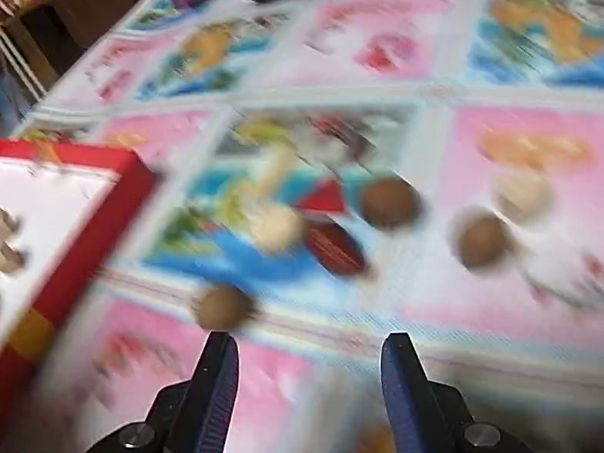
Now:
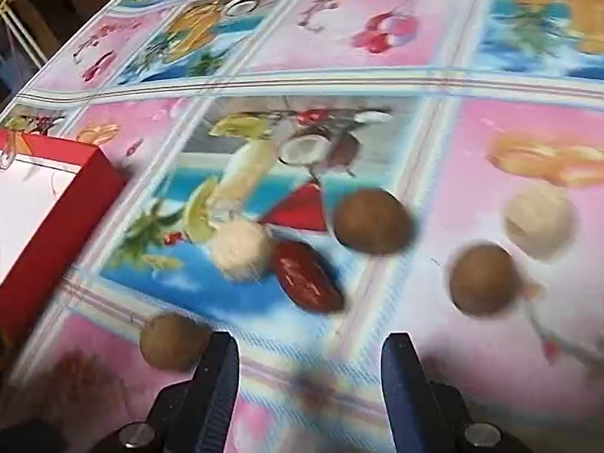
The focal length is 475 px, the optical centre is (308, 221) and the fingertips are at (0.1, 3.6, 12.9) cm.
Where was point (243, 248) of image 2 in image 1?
[276, 231]
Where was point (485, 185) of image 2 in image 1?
[480, 173]
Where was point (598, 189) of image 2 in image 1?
[573, 172]
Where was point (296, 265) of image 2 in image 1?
[325, 241]
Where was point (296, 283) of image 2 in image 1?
[326, 255]
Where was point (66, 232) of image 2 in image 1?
[102, 228]
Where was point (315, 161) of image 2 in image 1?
[332, 159]
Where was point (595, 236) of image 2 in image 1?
[572, 208]
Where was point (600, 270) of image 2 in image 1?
[577, 233]
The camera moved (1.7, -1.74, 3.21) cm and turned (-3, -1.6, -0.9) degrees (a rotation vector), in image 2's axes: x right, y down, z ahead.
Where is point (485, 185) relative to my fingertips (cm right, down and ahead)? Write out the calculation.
Same point in image 1: (480, 173)
Lens distortion: small
Without the rotation = (480, 173) rotated by (3, 1.6, 0.9) degrees = (497, 150)
Parallax in y = 150 − 185 = -35 px
Pixels from centre = 150 − 221 = -71 px
Depth = (focal length × move down − pixels from centre × move ahead) / parallax = (475 × (-1.74) − (-71) × 3.21) / (-35) = (-826.5 − (-227.91)) / (-35) = -598.59 / (-35) = 17.1 cm
Right of the camera ≈ 6.7 cm
Down from the camera ≈ -1.4 cm
Offset = (right, down, depth) − fingertips = (6.7, -1.4, 17.1) − (0.1, 3.6, 12.9) = (6.6, -5.0, 4.2) cm
Between the fingers? no
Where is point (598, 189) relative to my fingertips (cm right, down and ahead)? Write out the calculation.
Same point in image 1: (573, 172)
Lens distortion: noticeable, but triangulation still works here
Without the rotation = (573, 172) rotated by (3, 1.6, 0.9) degrees = (593, 150)
Parallax in y = 150 − 189 = -39 px
Pixels from centre = 150 − 221 = -71 px
Depth = (focal length × move down − pixels from centre × move ahead) / parallax = (475 × (-1.74) − (-71) × 3.21) / (-39) = (-826.5 − (-227.91)) / (-39) = -598.59 / (-39) = 15.3 cm
Right of the camera ≈ 10.8 cm
Down from the camera ≈ -1.2 cm
Offset = (right, down, depth) − fingertips = (10.8, -1.2, 15.3) − (0.1, 3.6, 12.9) = (10.7, -4.8, 2.4) cm
Between the fingers? no
